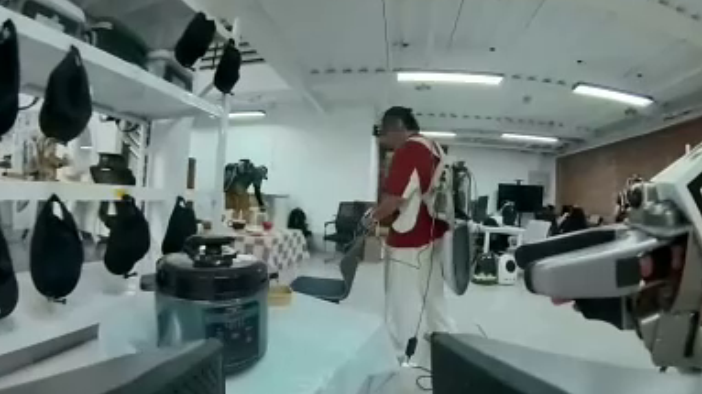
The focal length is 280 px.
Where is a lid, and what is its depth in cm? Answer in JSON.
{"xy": [209, 270], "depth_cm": 51.4}
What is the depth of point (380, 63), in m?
3.509
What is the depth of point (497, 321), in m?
2.286
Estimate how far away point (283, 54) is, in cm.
319.7
